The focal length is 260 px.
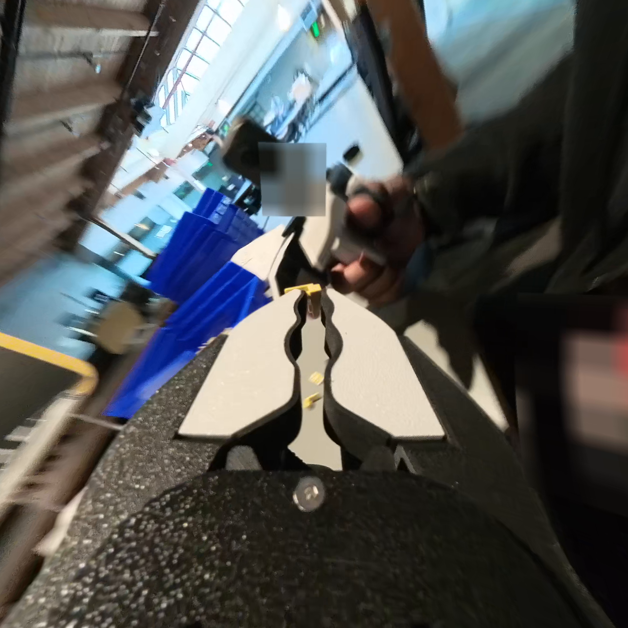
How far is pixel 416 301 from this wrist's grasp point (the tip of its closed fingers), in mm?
151

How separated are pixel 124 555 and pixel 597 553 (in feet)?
0.566

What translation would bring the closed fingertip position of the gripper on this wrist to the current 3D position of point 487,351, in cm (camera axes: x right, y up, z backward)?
(12.3, -3.7, -4.3)

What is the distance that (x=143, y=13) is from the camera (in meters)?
4.212

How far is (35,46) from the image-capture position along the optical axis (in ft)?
10.192

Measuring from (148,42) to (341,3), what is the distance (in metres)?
3.215

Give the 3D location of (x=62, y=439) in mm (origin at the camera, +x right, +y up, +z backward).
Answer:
(-1783, -893, -1872)

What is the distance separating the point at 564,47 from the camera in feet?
5.466

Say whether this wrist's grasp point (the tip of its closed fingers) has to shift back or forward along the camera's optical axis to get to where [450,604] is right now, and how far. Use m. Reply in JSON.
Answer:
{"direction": "back", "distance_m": 0.106}

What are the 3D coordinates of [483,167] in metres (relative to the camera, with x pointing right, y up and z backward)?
(0.164, 0.142, -0.255)

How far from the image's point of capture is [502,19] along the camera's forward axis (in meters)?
2.621

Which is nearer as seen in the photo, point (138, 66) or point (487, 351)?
point (487, 351)

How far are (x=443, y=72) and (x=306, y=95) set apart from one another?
4.522 meters

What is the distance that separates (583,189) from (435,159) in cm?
13.4

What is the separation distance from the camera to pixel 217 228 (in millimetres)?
652

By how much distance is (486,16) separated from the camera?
2993 millimetres

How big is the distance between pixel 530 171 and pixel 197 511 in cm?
33.7

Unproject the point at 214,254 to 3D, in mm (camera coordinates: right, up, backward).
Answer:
(-262, 155, -693)

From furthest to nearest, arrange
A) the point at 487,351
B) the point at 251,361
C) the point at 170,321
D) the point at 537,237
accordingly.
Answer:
1. the point at 170,321
2. the point at 537,237
3. the point at 487,351
4. the point at 251,361

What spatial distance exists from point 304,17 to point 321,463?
6667 mm

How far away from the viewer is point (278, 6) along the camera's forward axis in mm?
4343

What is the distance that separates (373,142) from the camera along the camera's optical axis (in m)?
0.754

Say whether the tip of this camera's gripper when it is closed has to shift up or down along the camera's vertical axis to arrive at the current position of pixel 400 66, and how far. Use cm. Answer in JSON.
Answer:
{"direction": "up", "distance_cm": 109.4}

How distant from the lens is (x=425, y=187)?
25.9cm

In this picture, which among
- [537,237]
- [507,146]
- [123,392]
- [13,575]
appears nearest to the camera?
[507,146]

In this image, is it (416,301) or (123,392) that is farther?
(123,392)
